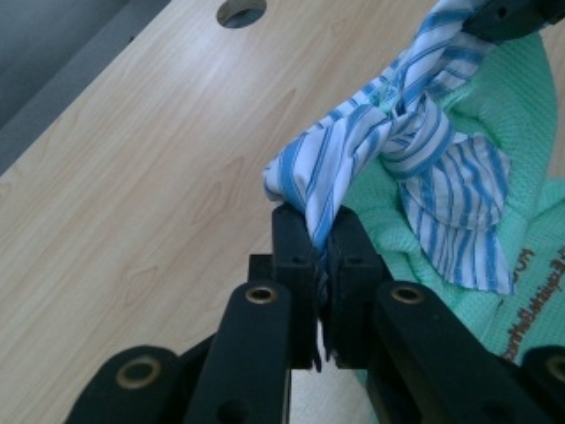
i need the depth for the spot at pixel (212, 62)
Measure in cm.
33.3
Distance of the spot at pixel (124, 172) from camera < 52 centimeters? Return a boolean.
True
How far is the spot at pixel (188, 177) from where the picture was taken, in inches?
11.2
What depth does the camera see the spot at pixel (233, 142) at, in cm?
29.1
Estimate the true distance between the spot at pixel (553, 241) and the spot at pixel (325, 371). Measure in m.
0.141
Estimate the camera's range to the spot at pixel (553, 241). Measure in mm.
208
